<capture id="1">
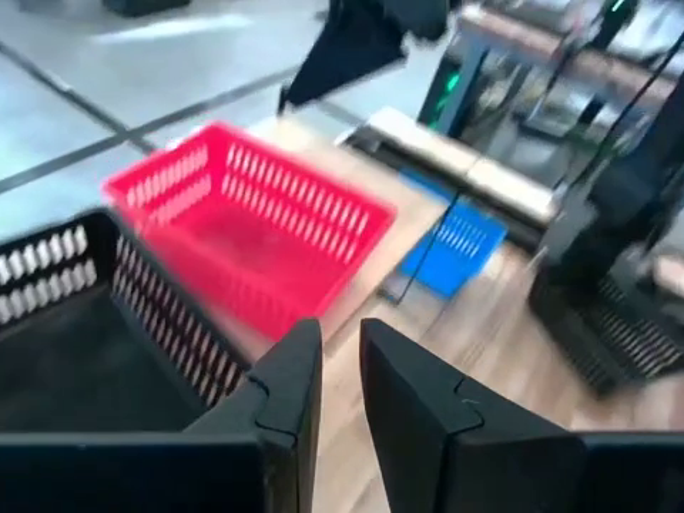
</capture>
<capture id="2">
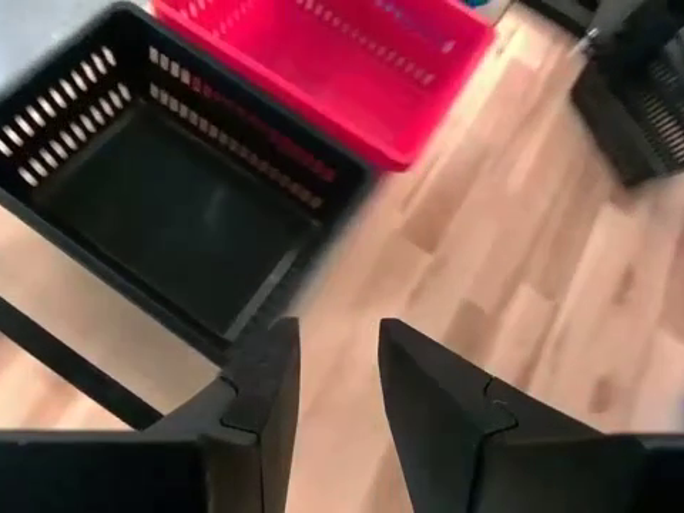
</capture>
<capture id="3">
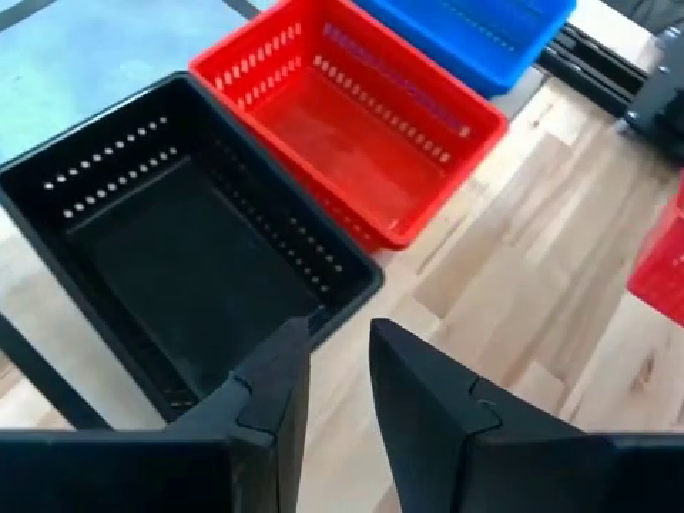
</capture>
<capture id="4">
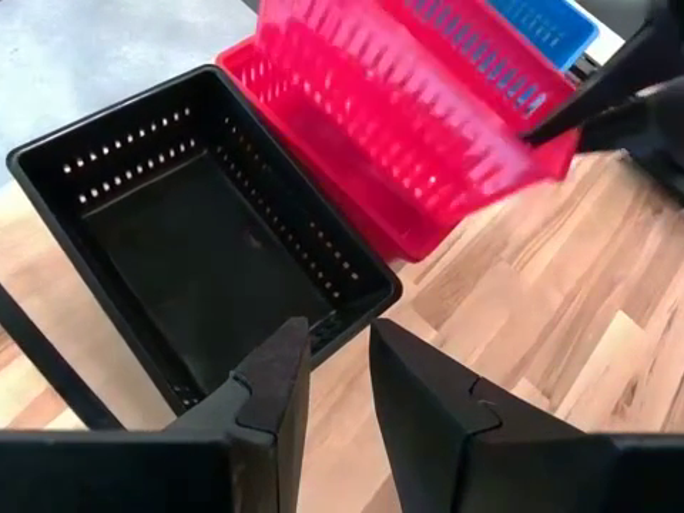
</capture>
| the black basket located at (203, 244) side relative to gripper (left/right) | left |
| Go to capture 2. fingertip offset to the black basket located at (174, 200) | left 8.1 cm / up 0.1 cm / forward 14.7 cm |
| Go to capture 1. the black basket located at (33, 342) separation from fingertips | 22.1 cm |
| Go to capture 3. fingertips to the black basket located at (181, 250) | 17.3 cm |
